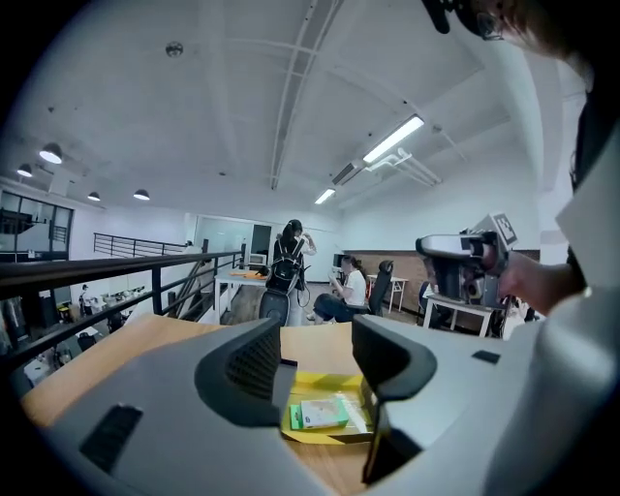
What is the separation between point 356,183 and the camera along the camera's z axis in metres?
3.12

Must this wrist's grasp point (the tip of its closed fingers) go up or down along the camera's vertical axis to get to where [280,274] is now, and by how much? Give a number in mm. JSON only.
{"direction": "down", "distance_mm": 234}

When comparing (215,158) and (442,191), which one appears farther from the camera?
(215,158)

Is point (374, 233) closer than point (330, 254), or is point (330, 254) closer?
point (374, 233)

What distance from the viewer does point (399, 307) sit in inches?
115.34

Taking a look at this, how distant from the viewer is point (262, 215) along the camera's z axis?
197.76 inches

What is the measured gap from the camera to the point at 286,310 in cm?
139.9

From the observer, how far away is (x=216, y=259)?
1.98m

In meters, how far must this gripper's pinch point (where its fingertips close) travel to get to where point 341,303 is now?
1.87

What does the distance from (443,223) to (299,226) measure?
106.11 inches

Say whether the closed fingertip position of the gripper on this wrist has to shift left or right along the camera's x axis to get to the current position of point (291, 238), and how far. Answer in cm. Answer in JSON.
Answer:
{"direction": "left", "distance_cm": 23.6}

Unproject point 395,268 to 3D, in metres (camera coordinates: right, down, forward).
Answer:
(2.072, 0.549, 3.321)

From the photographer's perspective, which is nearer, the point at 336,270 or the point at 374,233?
the point at 374,233

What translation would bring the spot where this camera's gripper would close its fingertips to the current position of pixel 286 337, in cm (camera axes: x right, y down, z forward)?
(-12.6, 36.0, 48.5)

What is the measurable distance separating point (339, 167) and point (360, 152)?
787 millimetres

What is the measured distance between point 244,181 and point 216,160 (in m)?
1.37

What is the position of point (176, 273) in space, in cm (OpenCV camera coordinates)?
(-339.5, 67.6, 285.5)

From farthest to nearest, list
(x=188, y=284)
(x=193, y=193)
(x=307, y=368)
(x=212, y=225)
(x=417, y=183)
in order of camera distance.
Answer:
1. (x=212, y=225)
2. (x=193, y=193)
3. (x=188, y=284)
4. (x=417, y=183)
5. (x=307, y=368)

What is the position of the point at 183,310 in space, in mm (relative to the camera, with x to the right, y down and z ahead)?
(-3359, 1669, 2900)

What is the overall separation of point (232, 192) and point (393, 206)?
5178 mm

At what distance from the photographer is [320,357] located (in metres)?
0.47

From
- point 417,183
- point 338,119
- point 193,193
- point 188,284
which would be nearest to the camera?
point 338,119

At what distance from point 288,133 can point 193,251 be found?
408.3 cm

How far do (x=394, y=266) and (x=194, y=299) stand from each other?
525.2 cm

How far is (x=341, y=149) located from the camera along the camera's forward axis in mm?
2794

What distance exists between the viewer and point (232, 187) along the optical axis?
4.61 meters

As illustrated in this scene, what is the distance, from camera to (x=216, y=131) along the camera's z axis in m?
2.32
